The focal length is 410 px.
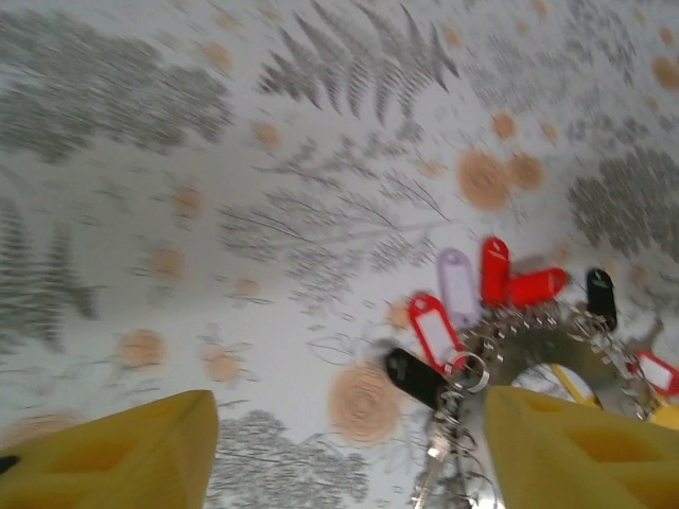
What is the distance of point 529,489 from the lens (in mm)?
69

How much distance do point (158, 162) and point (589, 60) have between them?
14.97 inches

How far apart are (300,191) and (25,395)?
0.534 feet

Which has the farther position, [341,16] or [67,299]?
[341,16]

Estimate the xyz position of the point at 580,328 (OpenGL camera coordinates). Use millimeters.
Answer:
(160, -49, -276)

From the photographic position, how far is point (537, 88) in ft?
1.112

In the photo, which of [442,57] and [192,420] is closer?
[192,420]

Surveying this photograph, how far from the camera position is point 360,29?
293 mm

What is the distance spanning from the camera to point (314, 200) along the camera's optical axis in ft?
0.803

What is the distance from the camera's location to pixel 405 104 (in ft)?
0.945

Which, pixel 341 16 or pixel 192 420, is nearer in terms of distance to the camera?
pixel 192 420

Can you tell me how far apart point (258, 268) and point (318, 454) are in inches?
3.95

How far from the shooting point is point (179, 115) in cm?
23.2

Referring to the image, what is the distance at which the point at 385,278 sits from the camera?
24.7 cm

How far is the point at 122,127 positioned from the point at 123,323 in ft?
0.343

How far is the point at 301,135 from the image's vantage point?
0.834 feet

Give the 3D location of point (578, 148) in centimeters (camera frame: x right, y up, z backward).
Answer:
(19.3, 8.7, -33.6)
